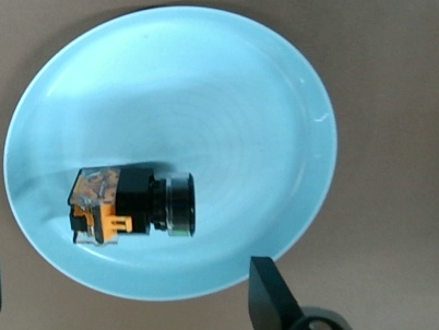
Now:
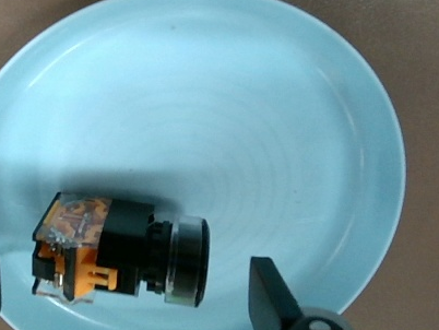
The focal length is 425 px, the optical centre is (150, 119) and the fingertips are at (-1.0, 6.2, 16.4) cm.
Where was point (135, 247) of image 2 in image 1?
[141, 199]
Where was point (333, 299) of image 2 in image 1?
[297, 223]
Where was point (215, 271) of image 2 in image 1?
[207, 211]
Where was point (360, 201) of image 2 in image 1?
[308, 146]
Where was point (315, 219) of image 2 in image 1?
[277, 163]
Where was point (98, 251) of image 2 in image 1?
[116, 206]
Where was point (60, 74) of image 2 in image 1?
[70, 82]
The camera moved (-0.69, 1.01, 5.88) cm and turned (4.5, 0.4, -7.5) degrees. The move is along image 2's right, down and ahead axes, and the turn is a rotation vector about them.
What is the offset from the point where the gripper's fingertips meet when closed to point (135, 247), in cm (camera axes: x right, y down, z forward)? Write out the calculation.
In image 1: (141, 199)
Lens distortion: small
Corrected for the turn = (141, 199) rotated by (-4.5, -0.4, 7.5) degrees = (125, 232)
Shift in y = 232 - 247 = -15 px
Pixels from centre = 232 - 119 = 113 px
Depth = (focal length * move down - pixels from centre * move ahead) / shift = (425 * 1.01 - 113 * 5.88) / (-15) = (429.25 - 664.44) / (-15) = -235.19 / (-15) = 15.7 cm
Right of the camera = (x - centre x) * depth / focal length = (135 - 150) * 15.7 / 425 = -0.6 cm
Down from the camera = (y - centre y) * depth / focal length = (247 - 119) * 15.7 / 425 = 4.7 cm
From the fingertips = (right, down, depth) - fingertips = (-0.6, 4.7, 15.7) - (-1.0, 6.2, 16.4) = (0.4, -1.5, -0.7) cm
Between the fingers? maybe
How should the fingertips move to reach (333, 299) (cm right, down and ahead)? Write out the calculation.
In image 1: (297, 223)
Lens distortion: small
Corrected for the turn = (297, 223) rotated by (-4.5, -0.4, 7.5) degrees = (280, 277)
Shift in x = 280 - 333 = -53 px
Pixels from centre = 280 - 150 = 130 px
Depth = (focal length * move right - pixels from centre * move ahead) / shift = (425 * (-0.69) - 130 * 5.88) / (-53) = (-293.25 - 764.4) / (-53) = -1057.65 / (-53) = 20.0 cm
Right of the camera ~ 8.7 cm
Down from the camera ~ 8.6 cm
From the fingertips = (right, down, depth) - fingertips = (8.7, 8.6, 20.0) - (-1.0, 6.2, 16.4) = (9.7, 2.4, 3.6) cm
Between the fingers? no
